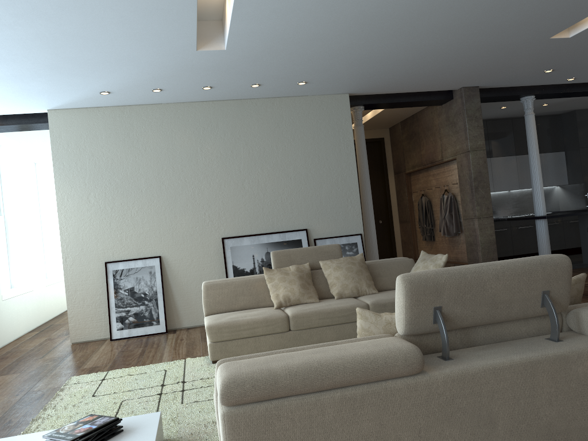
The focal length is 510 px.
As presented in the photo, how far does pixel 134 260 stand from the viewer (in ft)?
21.7

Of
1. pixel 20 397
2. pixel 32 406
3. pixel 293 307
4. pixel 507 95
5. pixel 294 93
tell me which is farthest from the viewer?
pixel 507 95

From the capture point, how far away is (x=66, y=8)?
3829 millimetres

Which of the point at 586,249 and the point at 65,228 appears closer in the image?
the point at 65,228

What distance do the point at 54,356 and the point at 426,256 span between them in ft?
14.2

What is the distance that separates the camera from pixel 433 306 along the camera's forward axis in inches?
81.6

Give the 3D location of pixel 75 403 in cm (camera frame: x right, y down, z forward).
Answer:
(-166, 139, 387)

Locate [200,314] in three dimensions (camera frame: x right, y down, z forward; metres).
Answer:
(-1.24, 1.25, 6.77)

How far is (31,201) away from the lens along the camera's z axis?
8671 mm

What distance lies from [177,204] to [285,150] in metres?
1.64

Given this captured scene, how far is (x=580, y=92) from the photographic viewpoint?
8.39 metres

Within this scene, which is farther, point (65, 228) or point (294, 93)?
point (294, 93)

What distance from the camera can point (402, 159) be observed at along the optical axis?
10.00 metres

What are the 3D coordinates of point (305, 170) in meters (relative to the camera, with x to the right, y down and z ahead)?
(0.16, -0.69, 7.11)

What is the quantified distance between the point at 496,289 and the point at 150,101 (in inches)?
219

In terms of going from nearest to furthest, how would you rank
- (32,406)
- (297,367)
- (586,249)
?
(297,367) < (32,406) < (586,249)

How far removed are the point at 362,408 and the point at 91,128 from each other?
231 inches

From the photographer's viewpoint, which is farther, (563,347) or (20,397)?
(20,397)

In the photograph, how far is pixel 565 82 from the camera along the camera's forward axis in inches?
316

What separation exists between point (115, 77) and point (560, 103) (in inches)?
323

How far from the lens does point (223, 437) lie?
173 cm

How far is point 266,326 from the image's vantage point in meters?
4.71

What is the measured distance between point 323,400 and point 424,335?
60 cm
